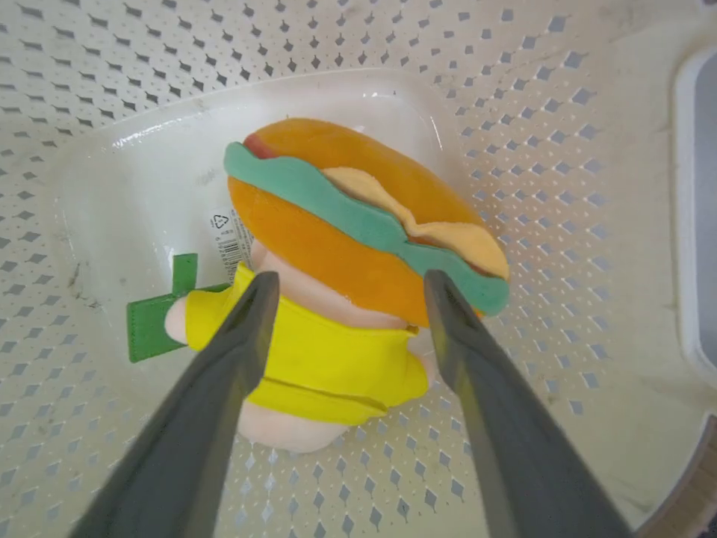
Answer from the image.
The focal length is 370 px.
What margin of depth does pixel [6, 509] have over pixel [201, 394]? Roughly is fine.
Around 8 cm deeper.
What's the distance between pixel [337, 112] and pixel [6, 509]? Roughly is fine.
~25 cm
When you look at this photo, can you tell me which of the two, pixel [314, 89] or pixel [376, 468], is positioned farther away from the camera that took it?
Pixel [314, 89].
What distance is pixel [140, 296] from the camera at? Roughly is fine.
Roughly 24 cm from the viewpoint.
